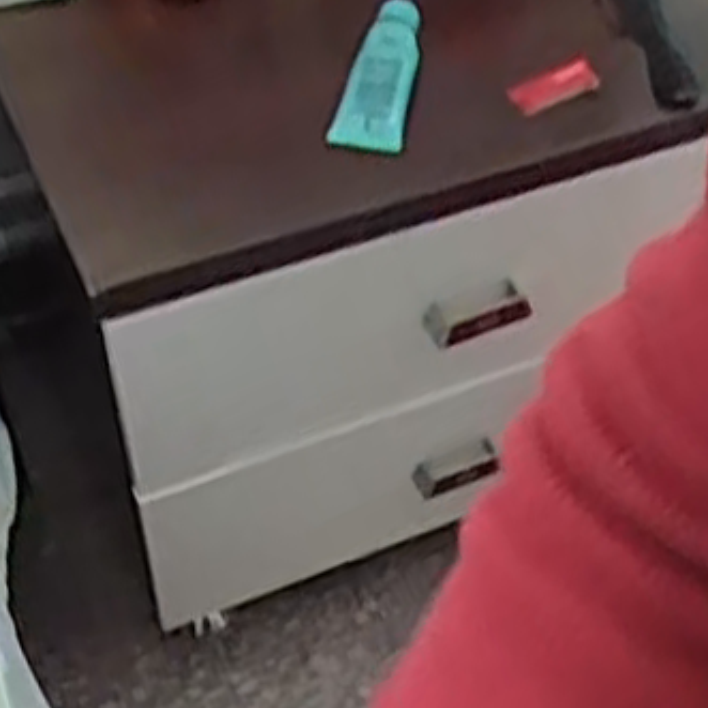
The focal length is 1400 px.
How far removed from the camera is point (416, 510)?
3.603 feet

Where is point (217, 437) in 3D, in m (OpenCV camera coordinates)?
(-0.091, 0.056, 0.930)

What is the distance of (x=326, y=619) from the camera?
1.175 metres

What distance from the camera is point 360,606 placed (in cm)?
118.5

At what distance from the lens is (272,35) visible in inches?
39.74

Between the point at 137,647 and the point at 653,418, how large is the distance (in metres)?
0.911

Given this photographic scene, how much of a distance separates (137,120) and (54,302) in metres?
0.392

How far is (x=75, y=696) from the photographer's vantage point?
1.131 metres

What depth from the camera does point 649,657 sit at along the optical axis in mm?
350

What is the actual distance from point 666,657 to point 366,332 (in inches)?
22.87

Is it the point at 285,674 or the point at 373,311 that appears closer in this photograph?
the point at 373,311

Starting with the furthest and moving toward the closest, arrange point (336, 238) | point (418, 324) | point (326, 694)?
point (326, 694)
point (418, 324)
point (336, 238)

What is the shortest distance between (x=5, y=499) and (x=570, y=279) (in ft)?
1.303

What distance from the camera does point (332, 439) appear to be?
3.249 feet

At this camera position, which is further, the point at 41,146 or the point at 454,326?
the point at 454,326

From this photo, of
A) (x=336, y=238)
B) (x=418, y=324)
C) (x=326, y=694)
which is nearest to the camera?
(x=336, y=238)

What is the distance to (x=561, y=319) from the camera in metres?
0.966

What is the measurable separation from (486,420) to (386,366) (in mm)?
126

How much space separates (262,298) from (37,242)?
47.1 centimetres

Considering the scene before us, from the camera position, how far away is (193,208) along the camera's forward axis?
0.916 metres

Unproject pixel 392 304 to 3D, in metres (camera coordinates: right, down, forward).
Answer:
(0.025, -0.032, 0.910)

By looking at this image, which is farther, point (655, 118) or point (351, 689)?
point (351, 689)

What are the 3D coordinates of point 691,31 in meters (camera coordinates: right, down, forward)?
(0.261, -0.249, 1.084)
